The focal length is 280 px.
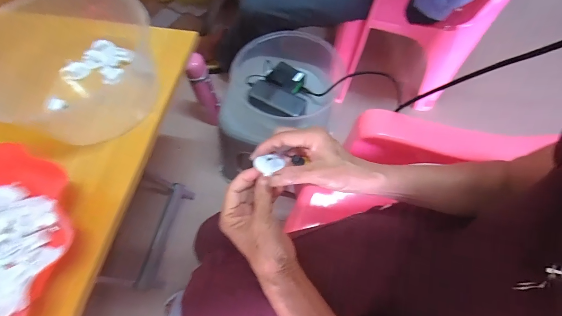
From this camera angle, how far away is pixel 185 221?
0.93 m

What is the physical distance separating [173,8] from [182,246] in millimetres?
1039

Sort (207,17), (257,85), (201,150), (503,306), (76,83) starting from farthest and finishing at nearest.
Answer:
(207,17) → (201,150) → (257,85) → (76,83) → (503,306)

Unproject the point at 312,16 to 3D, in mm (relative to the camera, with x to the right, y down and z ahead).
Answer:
(80, -359, 702)

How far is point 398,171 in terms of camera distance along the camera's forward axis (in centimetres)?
32.3

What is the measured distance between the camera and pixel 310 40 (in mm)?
645

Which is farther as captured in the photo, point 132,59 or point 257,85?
point 257,85

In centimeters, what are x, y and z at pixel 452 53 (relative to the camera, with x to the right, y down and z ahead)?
(51.9, -31.7, 83.6)

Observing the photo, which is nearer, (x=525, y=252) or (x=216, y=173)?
(x=525, y=252)

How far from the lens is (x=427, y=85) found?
36.76 inches

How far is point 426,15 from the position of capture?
28.15 inches

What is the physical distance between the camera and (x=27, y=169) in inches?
12.95

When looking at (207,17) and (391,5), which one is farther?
(207,17)

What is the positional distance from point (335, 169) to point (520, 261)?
16.9cm

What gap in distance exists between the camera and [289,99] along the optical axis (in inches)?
24.07

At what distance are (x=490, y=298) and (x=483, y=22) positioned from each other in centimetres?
79.9

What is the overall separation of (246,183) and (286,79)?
391 mm

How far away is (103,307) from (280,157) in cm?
83.2

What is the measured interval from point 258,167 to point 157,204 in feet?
2.30

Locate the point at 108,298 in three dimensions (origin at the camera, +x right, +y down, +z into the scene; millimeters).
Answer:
(-512, 417, 821)

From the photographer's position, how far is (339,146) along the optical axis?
308 mm

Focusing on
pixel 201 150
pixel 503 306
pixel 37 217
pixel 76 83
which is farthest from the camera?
pixel 201 150

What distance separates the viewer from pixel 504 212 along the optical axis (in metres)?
0.25
